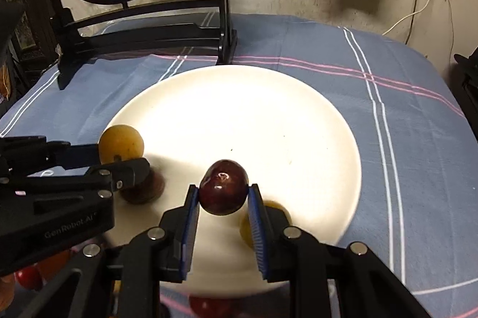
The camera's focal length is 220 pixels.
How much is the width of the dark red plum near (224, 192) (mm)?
25
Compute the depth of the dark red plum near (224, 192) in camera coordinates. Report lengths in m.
0.105
